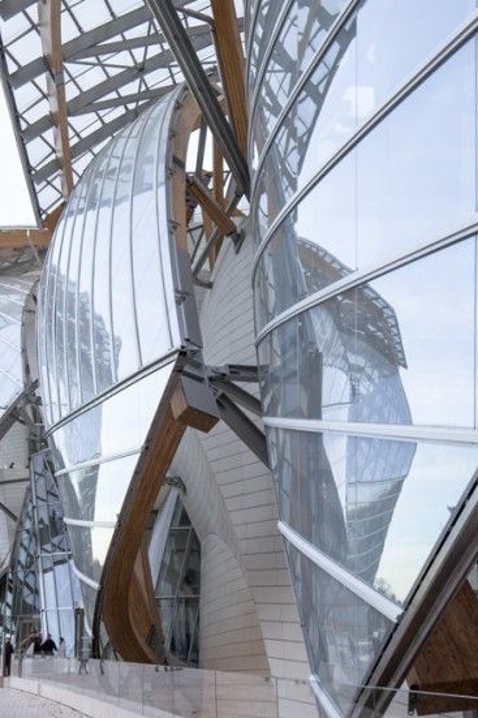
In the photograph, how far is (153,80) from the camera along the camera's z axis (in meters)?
30.8

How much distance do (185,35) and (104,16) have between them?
8.60m

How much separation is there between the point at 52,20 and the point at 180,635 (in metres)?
17.3

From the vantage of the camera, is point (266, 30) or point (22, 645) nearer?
point (266, 30)

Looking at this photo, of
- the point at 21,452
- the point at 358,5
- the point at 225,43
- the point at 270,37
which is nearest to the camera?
the point at 358,5

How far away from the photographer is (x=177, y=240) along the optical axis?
18.0 metres

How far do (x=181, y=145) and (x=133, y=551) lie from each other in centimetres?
838

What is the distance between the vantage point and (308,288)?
10648 mm

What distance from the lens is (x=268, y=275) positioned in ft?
41.7

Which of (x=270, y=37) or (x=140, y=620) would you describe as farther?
(x=140, y=620)

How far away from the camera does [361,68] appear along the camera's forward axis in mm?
9227

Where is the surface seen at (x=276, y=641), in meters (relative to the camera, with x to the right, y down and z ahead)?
(0.66, 4.99, 17.71)

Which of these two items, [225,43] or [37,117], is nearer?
[225,43]

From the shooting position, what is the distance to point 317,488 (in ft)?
33.2

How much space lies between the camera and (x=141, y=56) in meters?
28.5

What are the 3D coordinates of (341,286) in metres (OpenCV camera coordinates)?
(1.00, -0.71, 9.47)

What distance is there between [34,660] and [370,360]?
67.6 feet

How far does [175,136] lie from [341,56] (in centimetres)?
1093

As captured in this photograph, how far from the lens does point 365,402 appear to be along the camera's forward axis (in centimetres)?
872

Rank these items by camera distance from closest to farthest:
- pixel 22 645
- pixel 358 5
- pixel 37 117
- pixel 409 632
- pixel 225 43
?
pixel 409 632, pixel 358 5, pixel 225 43, pixel 37 117, pixel 22 645

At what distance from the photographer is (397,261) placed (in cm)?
813

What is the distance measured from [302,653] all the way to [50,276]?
13.3 metres

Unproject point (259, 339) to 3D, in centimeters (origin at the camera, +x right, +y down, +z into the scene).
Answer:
(28, -27, 1338)
